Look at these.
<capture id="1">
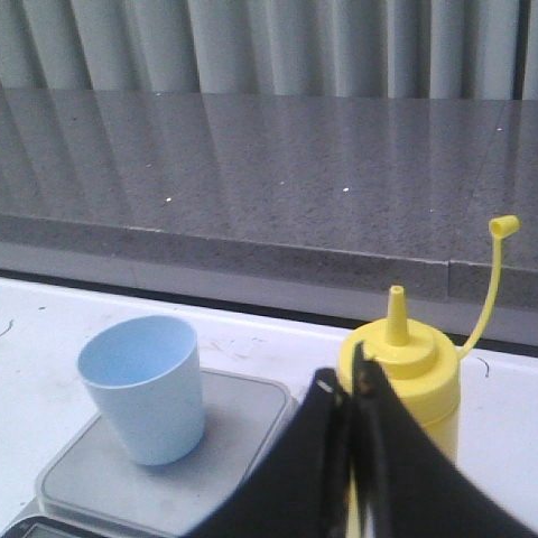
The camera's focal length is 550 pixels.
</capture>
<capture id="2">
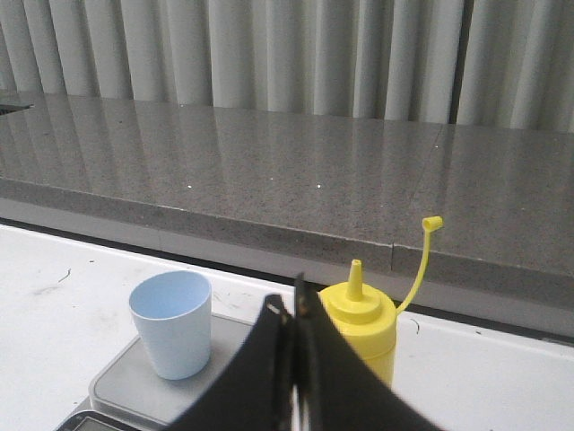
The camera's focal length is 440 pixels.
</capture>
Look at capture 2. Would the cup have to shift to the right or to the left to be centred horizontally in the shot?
Right
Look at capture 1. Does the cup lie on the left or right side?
Left
